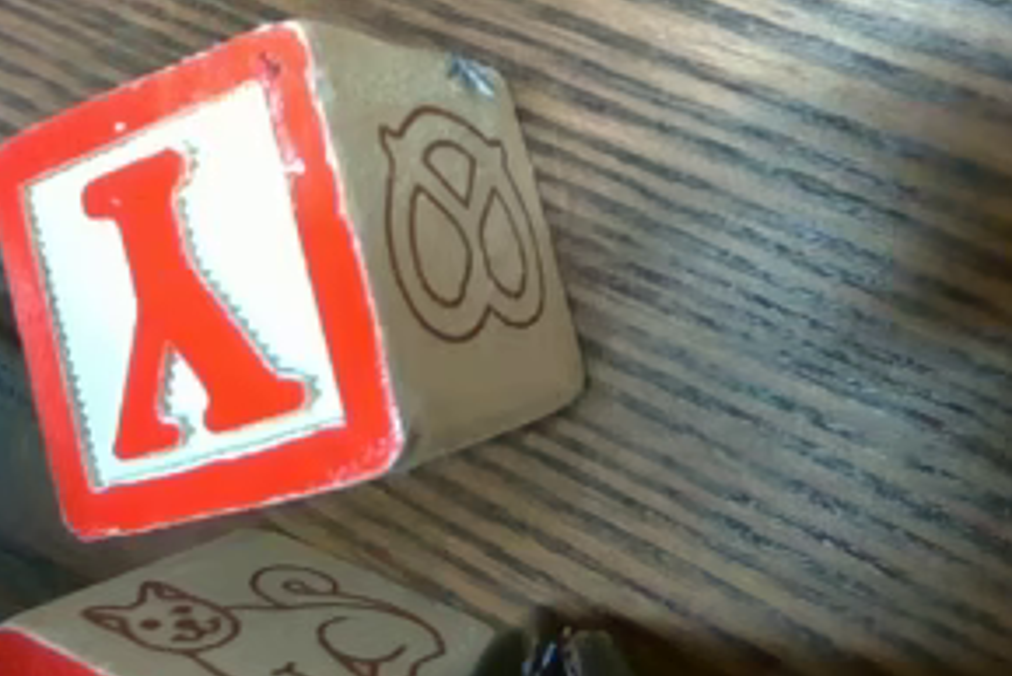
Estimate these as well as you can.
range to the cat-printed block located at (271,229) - 73 mm
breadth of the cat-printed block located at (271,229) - 41 mm
